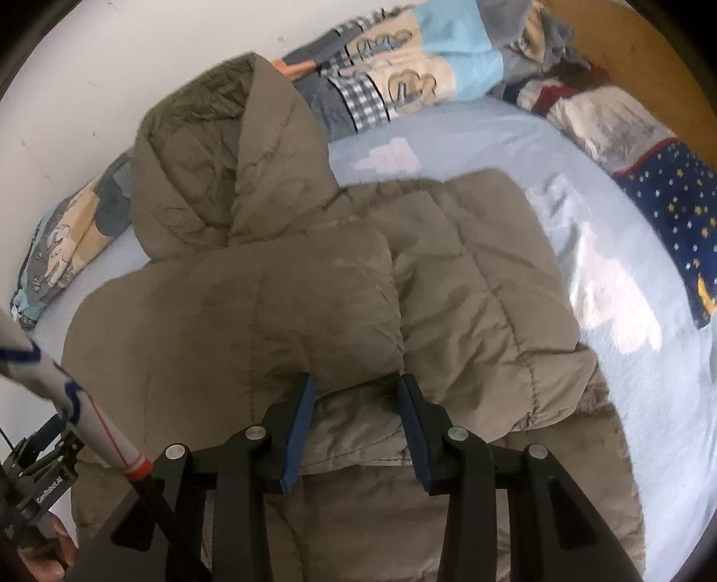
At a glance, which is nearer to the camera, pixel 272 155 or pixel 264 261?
pixel 264 261

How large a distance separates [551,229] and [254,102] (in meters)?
0.326

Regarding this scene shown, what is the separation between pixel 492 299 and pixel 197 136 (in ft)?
1.352

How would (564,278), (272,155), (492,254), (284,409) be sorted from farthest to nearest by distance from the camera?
(272,155), (564,278), (492,254), (284,409)

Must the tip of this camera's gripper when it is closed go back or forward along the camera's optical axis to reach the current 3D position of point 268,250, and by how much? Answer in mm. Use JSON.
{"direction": "forward", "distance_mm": 35}

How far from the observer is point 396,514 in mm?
109

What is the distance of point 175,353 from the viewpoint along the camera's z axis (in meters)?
0.137

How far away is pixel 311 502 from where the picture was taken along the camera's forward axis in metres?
0.122

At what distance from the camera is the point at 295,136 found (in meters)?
0.233

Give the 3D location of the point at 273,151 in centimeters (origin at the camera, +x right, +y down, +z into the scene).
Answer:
(-7.9, -15.6, 23.2)

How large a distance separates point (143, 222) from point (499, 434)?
0.399 m

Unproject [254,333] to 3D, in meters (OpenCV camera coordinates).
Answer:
(-0.052, 0.012, 0.138)

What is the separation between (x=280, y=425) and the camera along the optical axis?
82 mm

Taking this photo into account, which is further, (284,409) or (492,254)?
(492,254)

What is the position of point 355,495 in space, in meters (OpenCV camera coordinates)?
(0.001, 0.096, 0.119)

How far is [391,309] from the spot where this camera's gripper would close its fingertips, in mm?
41

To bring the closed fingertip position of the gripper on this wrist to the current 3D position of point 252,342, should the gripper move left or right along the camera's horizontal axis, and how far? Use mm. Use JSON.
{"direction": "left", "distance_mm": 53}

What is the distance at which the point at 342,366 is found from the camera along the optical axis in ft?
0.399

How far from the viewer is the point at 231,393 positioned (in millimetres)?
126

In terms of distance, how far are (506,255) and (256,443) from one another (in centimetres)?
15.9

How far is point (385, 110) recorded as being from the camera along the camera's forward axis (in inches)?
14.06

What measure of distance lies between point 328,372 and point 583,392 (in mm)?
157

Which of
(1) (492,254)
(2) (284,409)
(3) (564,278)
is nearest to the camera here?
(2) (284,409)

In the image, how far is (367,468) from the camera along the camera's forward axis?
12.9 cm

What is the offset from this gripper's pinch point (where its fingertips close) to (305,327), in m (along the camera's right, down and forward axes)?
(-0.024, -0.028, 0.003)

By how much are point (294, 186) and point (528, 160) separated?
312 mm

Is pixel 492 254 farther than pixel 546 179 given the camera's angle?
No
